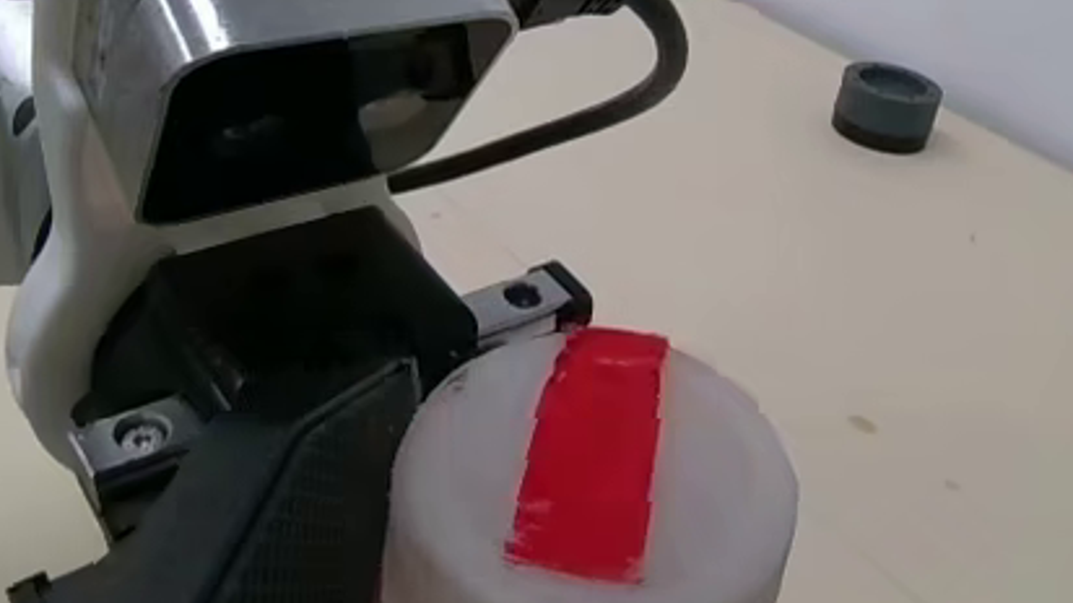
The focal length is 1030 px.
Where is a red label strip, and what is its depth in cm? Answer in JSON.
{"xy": [585, 489], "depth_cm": 9.4}
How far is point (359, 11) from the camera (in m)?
0.111
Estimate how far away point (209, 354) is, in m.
0.140
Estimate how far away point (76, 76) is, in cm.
12.0
